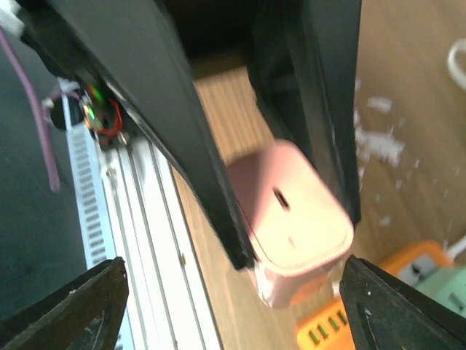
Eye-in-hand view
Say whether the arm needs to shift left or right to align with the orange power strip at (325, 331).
right
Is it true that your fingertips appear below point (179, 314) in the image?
no
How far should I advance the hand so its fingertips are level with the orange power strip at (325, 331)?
97mm
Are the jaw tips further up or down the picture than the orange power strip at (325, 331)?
up
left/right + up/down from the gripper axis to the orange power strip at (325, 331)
83mm right, 169mm down
